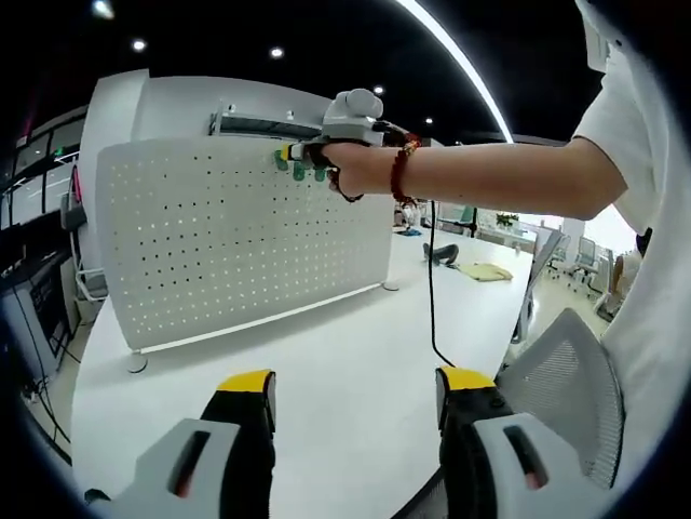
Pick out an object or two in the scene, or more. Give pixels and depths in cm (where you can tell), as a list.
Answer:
- beaded bracelet (400, 173)
- black cable (430, 270)
- white worktop (325, 368): 35.0 cm
- white perforated mounting plate (216, 238): 34.9 cm

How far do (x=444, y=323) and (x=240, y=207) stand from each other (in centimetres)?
50.4

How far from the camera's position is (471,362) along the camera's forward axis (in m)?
0.362

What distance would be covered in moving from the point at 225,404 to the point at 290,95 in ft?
11.444

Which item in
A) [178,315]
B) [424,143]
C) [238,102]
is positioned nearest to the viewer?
[178,315]

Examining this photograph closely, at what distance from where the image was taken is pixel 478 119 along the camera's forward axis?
10.910ft

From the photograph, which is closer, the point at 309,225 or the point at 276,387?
the point at 276,387

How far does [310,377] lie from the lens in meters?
0.325

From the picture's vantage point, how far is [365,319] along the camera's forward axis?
51.3cm

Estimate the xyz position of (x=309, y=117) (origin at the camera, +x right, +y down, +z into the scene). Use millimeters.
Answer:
(-612, -2125, 2776)

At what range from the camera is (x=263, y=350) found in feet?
1.227

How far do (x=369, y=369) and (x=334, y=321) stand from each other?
0.162 metres

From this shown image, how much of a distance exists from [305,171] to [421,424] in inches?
19.09

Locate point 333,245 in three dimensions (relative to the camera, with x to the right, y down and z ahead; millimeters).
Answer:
(-44, -43, 538)

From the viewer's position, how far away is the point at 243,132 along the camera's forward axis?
216.1cm

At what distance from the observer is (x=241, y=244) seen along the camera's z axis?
386mm

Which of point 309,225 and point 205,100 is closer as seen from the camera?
point 309,225

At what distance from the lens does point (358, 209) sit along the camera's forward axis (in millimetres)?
561
